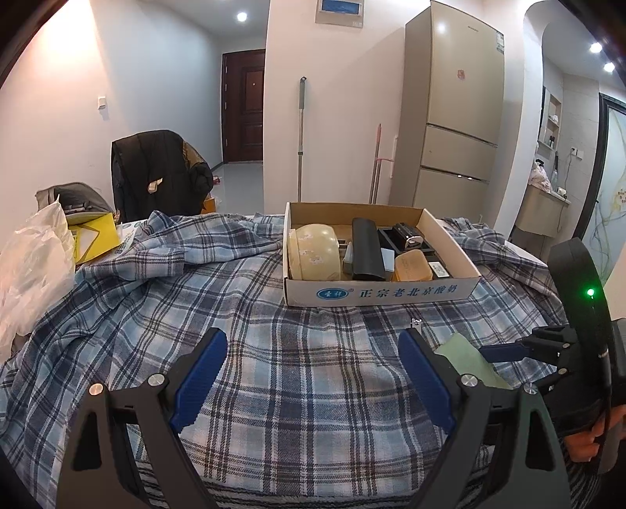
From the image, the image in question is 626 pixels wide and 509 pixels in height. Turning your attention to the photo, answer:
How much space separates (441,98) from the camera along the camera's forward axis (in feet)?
2.97

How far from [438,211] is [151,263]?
4.798 feet

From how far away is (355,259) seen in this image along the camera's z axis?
0.27 meters

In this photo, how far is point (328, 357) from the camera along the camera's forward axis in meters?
0.20

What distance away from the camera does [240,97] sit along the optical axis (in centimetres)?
328.5

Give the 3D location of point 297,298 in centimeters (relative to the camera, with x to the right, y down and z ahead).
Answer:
(-1.6, 3.5, 24.3)

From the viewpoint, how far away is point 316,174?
5.377 feet

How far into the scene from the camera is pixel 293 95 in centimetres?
131.8

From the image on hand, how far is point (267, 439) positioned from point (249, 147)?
4.43 m

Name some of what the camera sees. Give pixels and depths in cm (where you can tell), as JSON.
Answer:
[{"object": "fridge", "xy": [453, 109], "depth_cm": 92.8}, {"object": "jacket-draped chair", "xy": [156, 176], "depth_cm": 110.1}, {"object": "yellow packet", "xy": [94, 242]}, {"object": "pouch", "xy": [466, 360], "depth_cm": 18.5}, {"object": "white plastic bag", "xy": [31, 270]}, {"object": "blue plaid cloth", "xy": [196, 313], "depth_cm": 23.4}]

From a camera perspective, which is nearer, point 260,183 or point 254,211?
point 254,211

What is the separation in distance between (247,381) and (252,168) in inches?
156.55

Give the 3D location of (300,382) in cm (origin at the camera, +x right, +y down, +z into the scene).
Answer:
(-1.0, 9.7, 18.1)

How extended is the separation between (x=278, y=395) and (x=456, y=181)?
4.769ft

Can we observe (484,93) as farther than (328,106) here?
No

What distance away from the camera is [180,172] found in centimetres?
116.2

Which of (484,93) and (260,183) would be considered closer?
(484,93)

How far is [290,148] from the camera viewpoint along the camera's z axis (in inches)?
60.31
